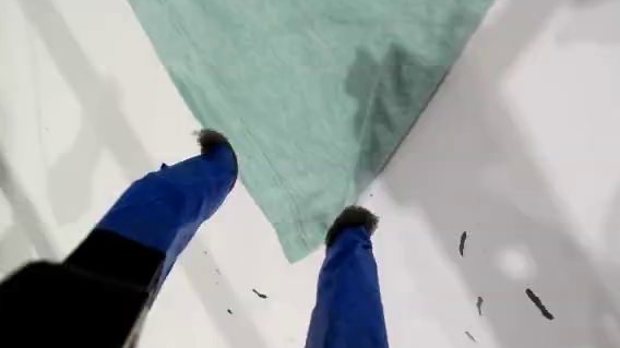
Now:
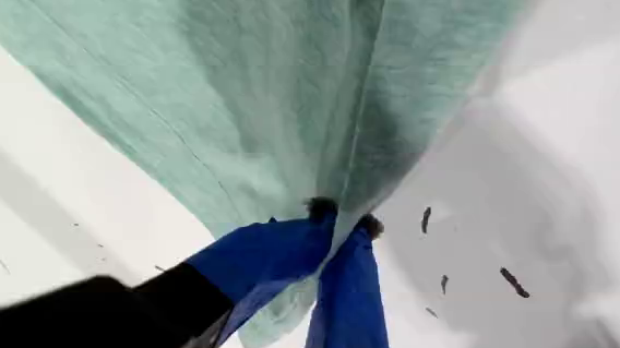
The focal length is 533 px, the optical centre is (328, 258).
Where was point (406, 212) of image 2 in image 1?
[446, 235]
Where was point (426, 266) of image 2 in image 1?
[464, 287]
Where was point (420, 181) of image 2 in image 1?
[457, 205]
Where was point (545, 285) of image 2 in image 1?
[568, 302]
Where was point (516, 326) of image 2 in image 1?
out of view
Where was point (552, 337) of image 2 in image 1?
out of view
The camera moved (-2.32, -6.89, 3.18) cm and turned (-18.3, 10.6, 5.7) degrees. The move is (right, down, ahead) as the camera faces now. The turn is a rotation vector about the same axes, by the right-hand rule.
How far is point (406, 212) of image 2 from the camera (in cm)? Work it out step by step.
Match in image 1: (446, 235)
Lens distortion: small
With the camera's turn undone = (446, 235) rotated by (18.3, -10.6, -5.7) degrees = (338, 51)
Disparity in y = 51 - 212 = -161 px
Pixels from centre = 51 - 258 = -207 px
Depth = (focal length * move down - pixels from centre * move ahead) / disparity = (533 * (-6.89) - (-207) * 3.18) / (-161) = (-3672.37 - (-658.26)) / (-161) = -3014.11 / (-161) = 18.7 cm
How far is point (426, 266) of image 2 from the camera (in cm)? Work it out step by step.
Match in image 1: (464, 287)
Lens distortion: small
With the camera's turn undone = (464, 287) rotated by (18.3, -10.6, -5.7) degrees = (359, 106)
Disparity in y = 106 - 266 = -160 px
Pixels from centre = 106 - 258 = -152 px
Depth = (focal length * move down - pixels from centre * move ahead) / disparity = (533 * (-6.89) - (-152) * 3.18) / (-160) = (-3672.37 - (-483.36)) / (-160) = -3189.01 / (-160) = 19.9 cm
